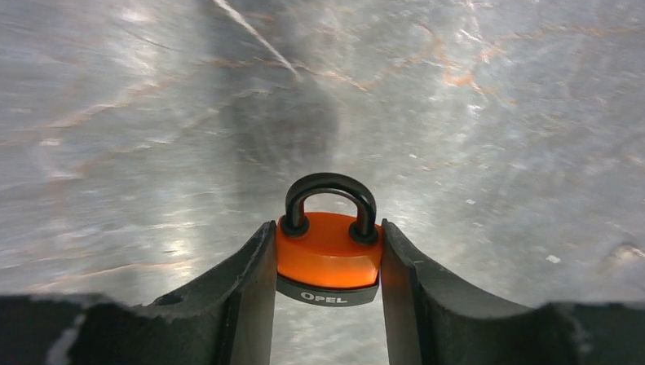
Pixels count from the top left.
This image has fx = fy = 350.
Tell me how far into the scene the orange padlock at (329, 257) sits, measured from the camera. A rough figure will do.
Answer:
13 cm
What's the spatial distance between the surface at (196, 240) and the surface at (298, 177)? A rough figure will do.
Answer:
6 cm
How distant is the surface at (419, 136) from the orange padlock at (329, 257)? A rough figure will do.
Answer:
9 cm
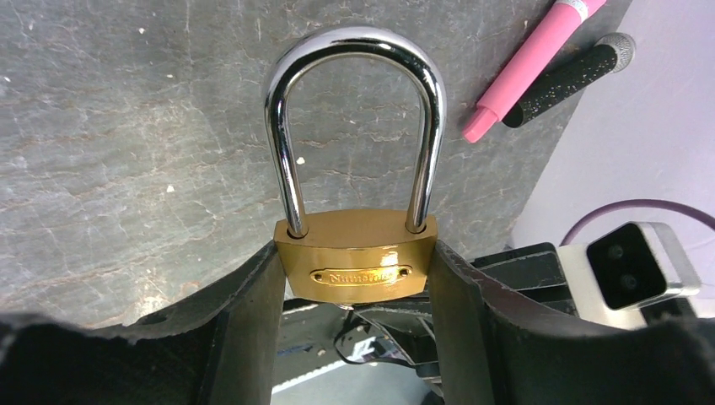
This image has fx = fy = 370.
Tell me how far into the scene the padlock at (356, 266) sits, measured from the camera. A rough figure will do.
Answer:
13 cm
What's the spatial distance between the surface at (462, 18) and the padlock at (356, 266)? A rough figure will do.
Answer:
29 cm
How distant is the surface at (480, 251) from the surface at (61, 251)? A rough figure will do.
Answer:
54 cm
